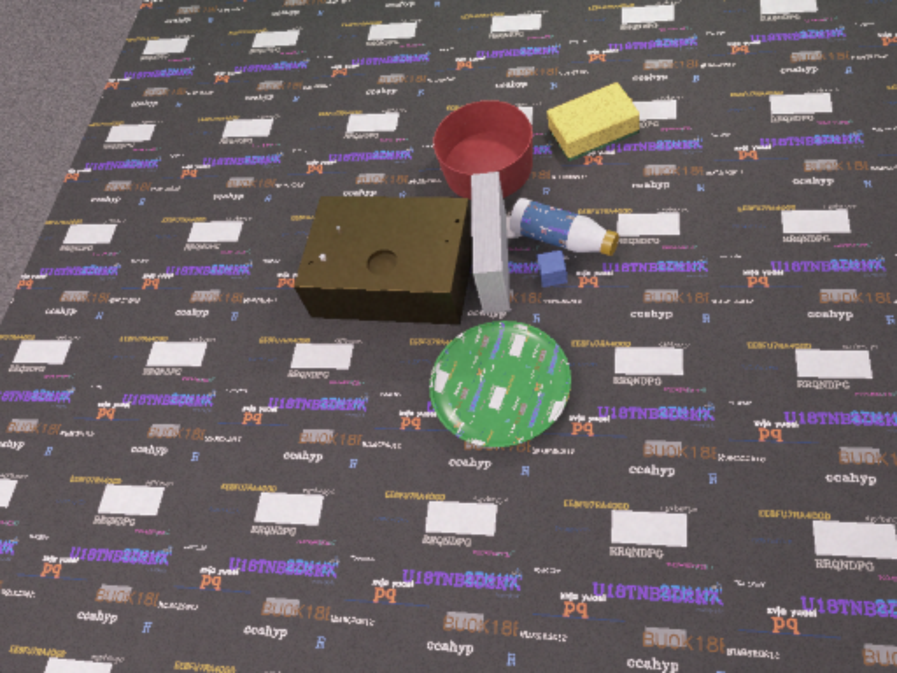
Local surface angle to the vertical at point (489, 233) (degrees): 90°
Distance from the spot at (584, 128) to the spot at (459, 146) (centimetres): 18 cm
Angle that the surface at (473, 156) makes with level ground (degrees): 0°
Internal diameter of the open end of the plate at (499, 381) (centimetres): 16 cm
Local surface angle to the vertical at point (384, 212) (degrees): 90°
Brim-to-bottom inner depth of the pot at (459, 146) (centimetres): 5 cm
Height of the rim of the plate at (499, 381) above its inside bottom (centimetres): 1 cm
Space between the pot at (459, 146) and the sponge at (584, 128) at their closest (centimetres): 4 cm
